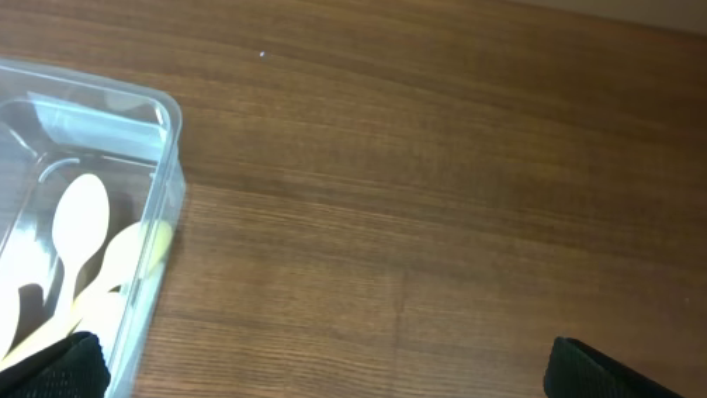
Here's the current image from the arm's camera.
Q1. I need the approach-axis distance from the fingertips to the white spoon near (83, 207).
(1) 442 millimetres (2) 98 millimetres (3) 46 millimetres (4) 209 millimetres
A1. 4

Q2. I need the approach-axis distance from the fingertips to the container near (45, 123).
(1) 229 millimetres (2) 691 millimetres (3) 398 millimetres
A2. 1

